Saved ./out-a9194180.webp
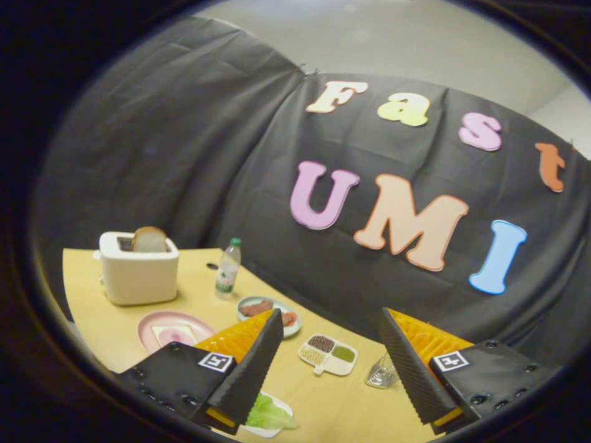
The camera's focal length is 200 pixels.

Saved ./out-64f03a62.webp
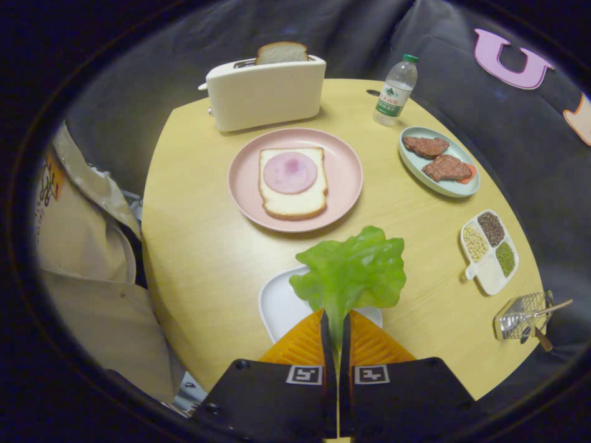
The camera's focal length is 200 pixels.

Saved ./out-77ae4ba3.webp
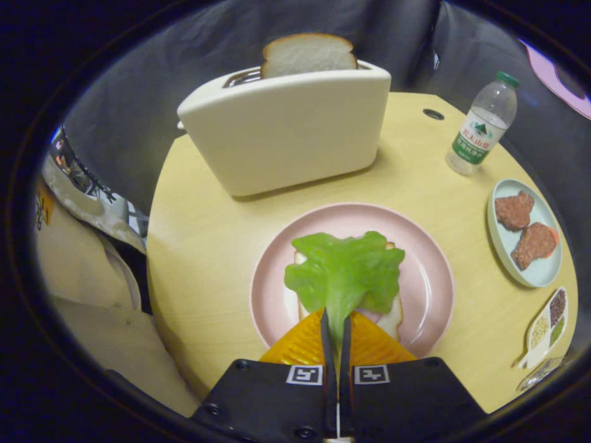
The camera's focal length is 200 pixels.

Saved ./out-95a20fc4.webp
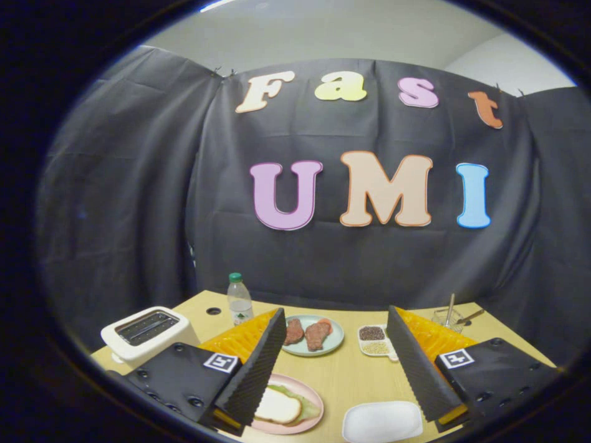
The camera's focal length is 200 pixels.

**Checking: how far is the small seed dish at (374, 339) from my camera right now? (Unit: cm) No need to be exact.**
approximately 43cm

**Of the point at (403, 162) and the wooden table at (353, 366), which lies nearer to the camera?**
the wooden table at (353, 366)

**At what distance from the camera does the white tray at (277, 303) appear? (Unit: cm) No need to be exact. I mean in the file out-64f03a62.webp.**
approximately 23cm

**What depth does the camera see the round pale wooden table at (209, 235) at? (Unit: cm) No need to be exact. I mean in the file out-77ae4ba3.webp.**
approximately 26cm

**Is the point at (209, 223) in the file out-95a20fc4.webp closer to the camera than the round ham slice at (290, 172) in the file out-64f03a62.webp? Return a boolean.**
false

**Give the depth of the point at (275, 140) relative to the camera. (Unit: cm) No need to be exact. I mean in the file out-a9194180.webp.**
approximately 96cm

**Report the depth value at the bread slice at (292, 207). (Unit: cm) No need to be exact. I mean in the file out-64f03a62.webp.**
approximately 27cm

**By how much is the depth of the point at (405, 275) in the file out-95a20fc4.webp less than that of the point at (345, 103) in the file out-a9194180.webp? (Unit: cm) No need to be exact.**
14cm

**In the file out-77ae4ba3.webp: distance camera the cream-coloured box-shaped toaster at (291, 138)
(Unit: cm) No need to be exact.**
approximately 19cm

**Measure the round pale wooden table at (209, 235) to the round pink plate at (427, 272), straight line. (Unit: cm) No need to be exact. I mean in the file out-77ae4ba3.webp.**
approximately 27cm

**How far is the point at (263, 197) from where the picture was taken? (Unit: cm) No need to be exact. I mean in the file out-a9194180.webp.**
approximately 96cm

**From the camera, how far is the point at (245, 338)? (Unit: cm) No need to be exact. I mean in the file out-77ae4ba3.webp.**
approximately 19cm

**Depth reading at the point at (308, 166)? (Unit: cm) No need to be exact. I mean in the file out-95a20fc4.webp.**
approximately 73cm

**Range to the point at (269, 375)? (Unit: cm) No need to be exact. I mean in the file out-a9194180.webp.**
approximately 34cm

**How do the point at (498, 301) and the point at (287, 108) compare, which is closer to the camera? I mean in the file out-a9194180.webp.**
the point at (498, 301)

